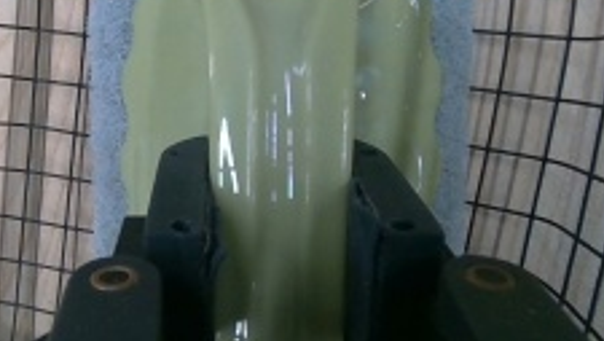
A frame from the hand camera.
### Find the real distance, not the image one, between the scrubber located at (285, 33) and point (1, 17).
4 in.

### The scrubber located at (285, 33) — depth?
3 in.

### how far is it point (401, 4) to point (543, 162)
3 in.

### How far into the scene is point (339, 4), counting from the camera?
3 in.

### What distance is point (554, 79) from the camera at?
5 in.

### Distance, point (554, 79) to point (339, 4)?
3 in.

